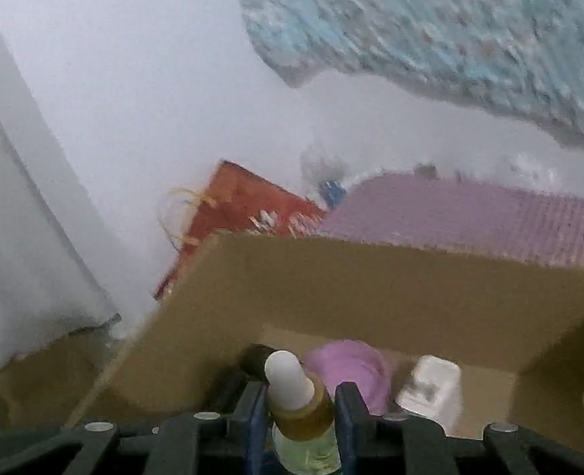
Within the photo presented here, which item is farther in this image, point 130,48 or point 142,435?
point 130,48

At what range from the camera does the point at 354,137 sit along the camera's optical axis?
1100mm

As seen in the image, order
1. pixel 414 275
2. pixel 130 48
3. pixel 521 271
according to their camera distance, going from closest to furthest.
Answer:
pixel 521 271 → pixel 414 275 → pixel 130 48

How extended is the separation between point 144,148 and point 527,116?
69.5cm

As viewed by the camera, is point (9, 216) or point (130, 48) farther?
point (9, 216)

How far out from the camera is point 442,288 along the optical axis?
0.289m

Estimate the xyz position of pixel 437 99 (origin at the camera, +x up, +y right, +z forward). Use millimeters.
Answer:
(274, 283, 912)

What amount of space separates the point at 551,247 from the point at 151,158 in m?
0.690

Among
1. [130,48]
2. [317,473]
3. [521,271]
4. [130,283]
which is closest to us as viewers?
[317,473]

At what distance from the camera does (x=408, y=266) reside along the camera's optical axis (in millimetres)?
294

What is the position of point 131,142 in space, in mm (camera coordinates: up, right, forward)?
(167, -279, 816)

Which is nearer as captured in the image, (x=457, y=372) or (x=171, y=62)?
(x=457, y=372)

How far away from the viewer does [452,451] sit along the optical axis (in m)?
0.078

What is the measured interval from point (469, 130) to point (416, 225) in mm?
550

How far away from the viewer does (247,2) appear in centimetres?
93.8

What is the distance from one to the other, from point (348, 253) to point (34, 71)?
1.990 feet

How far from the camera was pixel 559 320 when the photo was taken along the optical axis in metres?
0.255

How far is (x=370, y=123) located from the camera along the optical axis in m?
1.050

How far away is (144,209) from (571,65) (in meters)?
0.781

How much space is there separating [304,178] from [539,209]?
2.723 feet

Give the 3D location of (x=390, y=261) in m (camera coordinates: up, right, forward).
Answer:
(-0.014, 0.061, 0.298)

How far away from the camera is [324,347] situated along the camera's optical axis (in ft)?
1.136

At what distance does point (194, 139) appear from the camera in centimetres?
92.4
